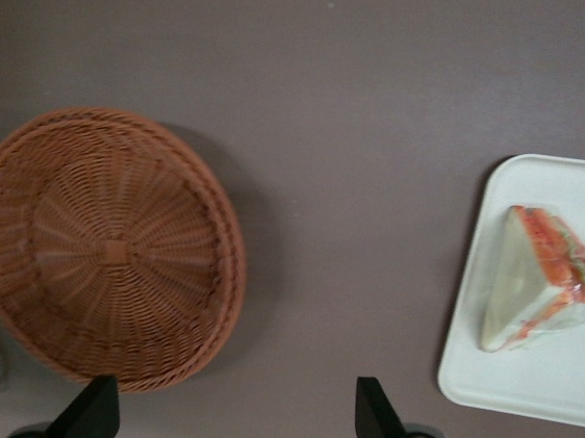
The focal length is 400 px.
What's the depth of the tray at (549, 383) in this frame? (in cm) Roughly is fine. Number only.
42
What's the depth of the sandwich at (538, 279) in this frame? (in cm) Roughly is fine. Number only.
34
What's the depth of the basket at (106, 248) in this frame? (in cm) Roughly is fine. Number only.
44
